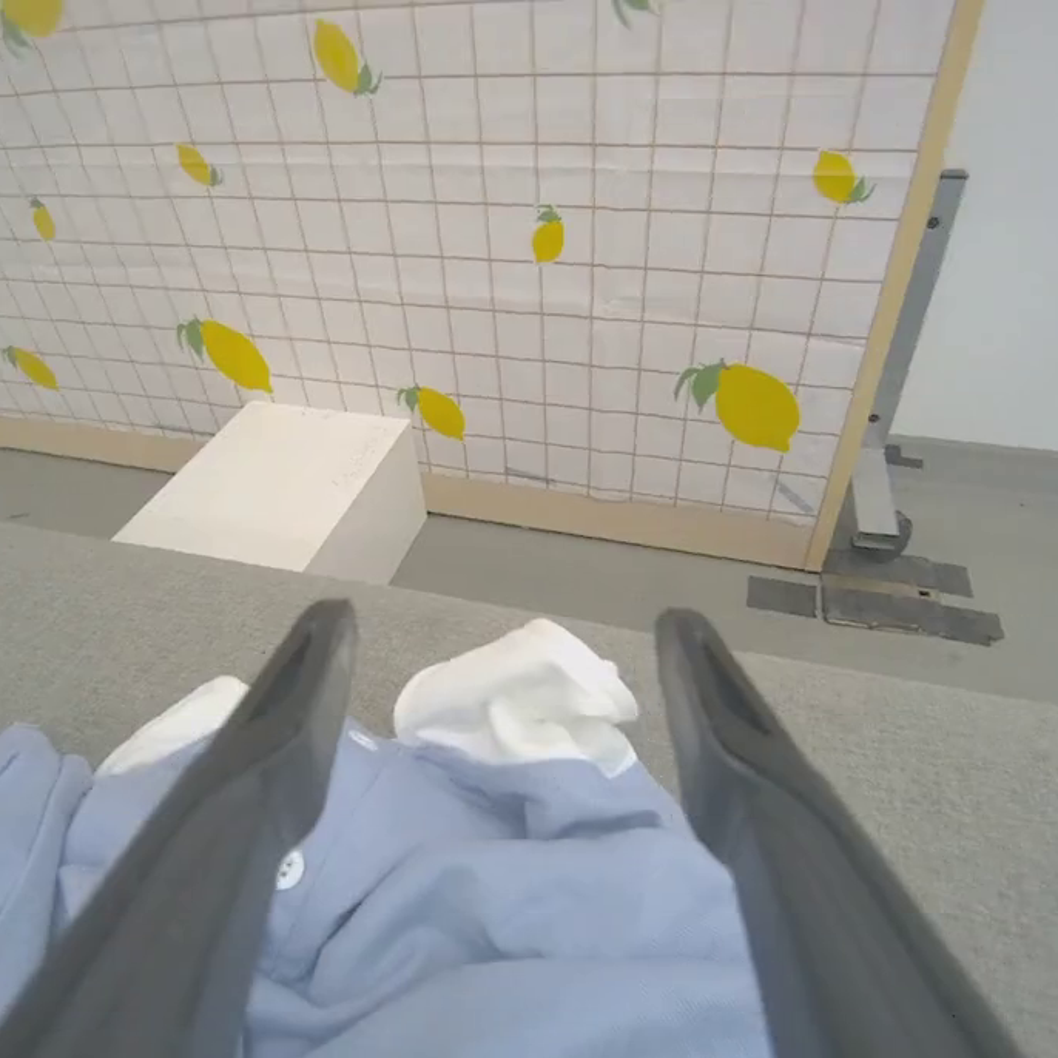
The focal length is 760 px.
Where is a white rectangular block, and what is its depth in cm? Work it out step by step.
Location: (276, 488)
Opposite edges: (182, 468), (426, 507)
Size in the image = √((426 − 182)² + (507 − 468)²) = 247 px
Actual size ≈ 28.5 cm
Depth = focal length × actual size ÷ size in the image = 760 × 28.5 ÷ 247 = 87.7 cm
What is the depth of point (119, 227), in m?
0.830
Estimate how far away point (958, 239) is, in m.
0.743
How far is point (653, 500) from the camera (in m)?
0.847
